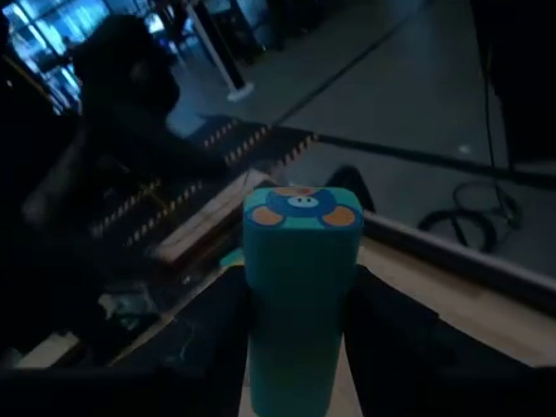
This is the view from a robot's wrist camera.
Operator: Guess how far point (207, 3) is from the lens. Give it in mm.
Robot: approx. 4288 millimeters
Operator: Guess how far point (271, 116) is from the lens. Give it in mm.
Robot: approx. 3312 millimeters
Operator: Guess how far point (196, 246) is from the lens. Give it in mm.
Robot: approx. 712 millimeters
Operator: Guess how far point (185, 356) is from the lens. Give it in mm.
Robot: approx. 61 millimeters
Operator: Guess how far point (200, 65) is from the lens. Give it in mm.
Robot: approx. 4947 millimeters
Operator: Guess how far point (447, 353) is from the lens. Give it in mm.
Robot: approx. 64 millimeters
